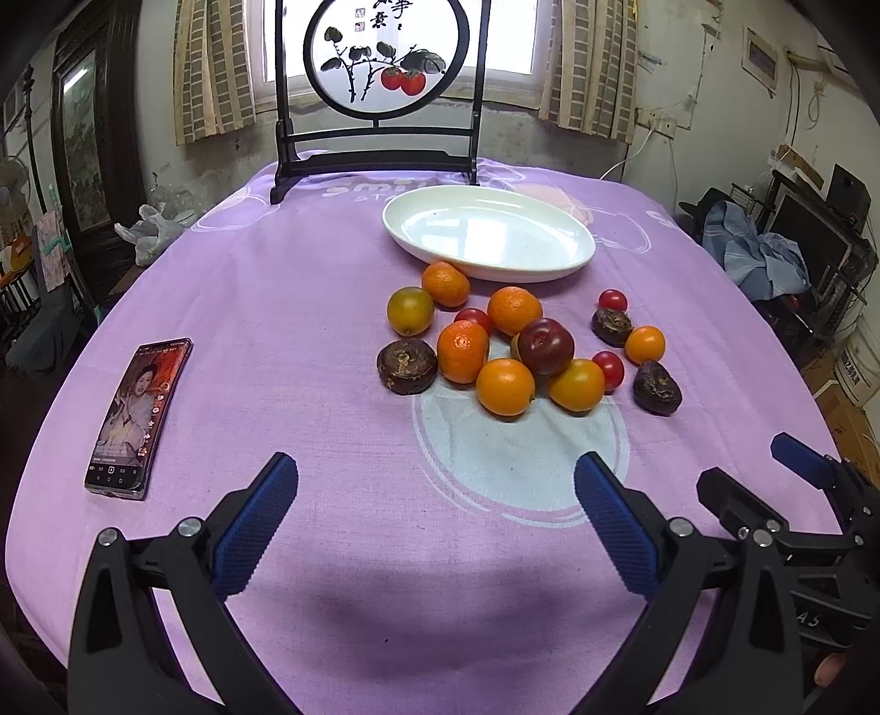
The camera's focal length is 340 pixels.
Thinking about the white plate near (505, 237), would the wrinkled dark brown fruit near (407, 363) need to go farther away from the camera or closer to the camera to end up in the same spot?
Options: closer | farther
farther
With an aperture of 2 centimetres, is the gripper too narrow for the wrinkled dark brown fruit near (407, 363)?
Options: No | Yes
Yes
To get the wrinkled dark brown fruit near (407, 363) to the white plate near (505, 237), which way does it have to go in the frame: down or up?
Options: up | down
up
